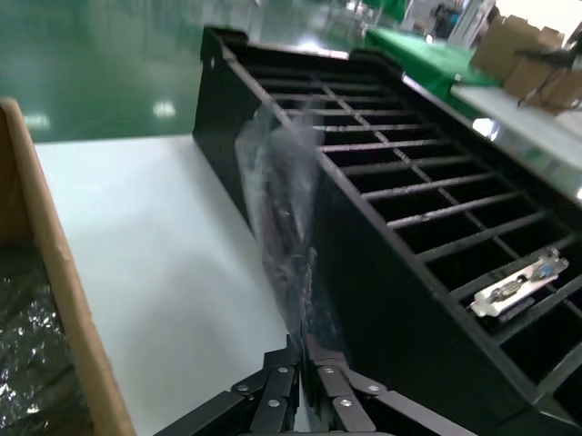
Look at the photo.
**Question:** Between the spot at column 222, row 43 and the spot at column 141, row 132, which is nearer the lens?
**Answer:** spot at column 222, row 43

**Question:** Between the spot at column 52, row 84 and the spot at column 463, row 199, which is nearer the lens?
**Answer:** spot at column 463, row 199

**Question:** Between the spot at column 215, row 326 and the spot at column 166, row 407, which is nearer the lens?
**Answer:** spot at column 166, row 407

**Question:** What's the distance between the spot at column 463, row 199 and the spot at column 52, row 84 (millimetres)?
**Answer:** 2106

**Question:** How much distance separates the camera from the spot at column 535, row 328 (millimetres)?
**Answer:** 304

**Question:** What's the length of the vector from the spot at column 222, row 43 to the spot at column 215, row 326 (millimetres)?
**Answer:** 320

